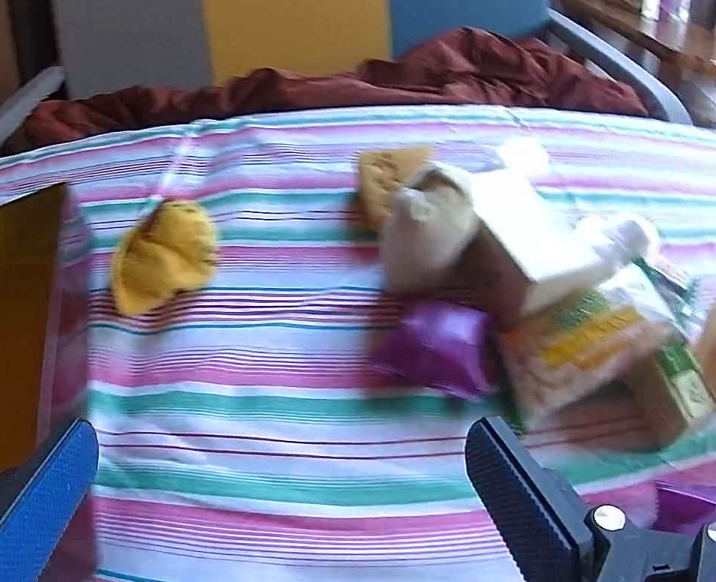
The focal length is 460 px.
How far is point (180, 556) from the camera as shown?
16.6 cm

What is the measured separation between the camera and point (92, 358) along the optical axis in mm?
240

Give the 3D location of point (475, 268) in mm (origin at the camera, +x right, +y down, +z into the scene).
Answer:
(70, -13, 268)

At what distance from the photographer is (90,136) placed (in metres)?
0.51

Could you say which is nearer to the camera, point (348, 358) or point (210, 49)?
point (348, 358)

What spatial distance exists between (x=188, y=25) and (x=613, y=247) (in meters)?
0.92

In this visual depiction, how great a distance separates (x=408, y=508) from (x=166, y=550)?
0.357 feet

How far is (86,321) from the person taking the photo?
24.8 cm

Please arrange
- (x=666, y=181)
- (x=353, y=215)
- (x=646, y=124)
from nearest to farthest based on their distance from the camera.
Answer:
(x=353, y=215) → (x=666, y=181) → (x=646, y=124)

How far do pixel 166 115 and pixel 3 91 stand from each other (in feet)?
3.70

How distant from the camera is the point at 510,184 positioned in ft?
0.91

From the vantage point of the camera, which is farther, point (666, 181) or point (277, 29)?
point (277, 29)

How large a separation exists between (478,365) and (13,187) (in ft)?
1.63

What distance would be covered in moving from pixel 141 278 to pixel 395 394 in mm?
163

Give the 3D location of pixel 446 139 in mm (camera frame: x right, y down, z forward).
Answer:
(86, -140, 411)

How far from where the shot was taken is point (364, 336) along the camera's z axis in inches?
10.07

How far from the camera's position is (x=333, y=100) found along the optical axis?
0.47 m

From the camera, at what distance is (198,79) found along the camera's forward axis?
2.870 ft

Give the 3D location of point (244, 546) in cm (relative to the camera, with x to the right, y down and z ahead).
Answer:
(-4.5, 11.0, 17.2)

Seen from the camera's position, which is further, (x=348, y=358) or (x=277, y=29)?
(x=277, y=29)

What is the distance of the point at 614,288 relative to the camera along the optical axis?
0.22 metres

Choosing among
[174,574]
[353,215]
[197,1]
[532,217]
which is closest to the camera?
[174,574]

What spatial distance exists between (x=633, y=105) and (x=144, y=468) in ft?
2.44
